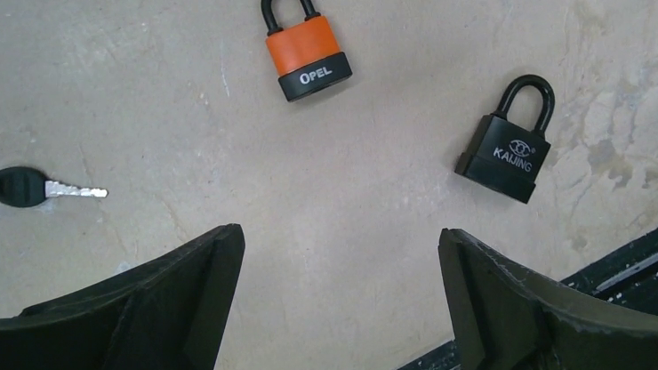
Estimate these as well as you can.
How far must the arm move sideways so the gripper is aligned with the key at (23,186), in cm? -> 20.9 centimetres left.
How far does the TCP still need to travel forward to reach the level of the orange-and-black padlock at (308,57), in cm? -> 13.0 centimetres.
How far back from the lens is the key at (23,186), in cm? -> 24.4 centimetres.
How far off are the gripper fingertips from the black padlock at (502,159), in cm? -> 16.2 centimetres.
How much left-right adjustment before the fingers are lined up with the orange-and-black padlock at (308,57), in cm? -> 2.4 centimetres left.
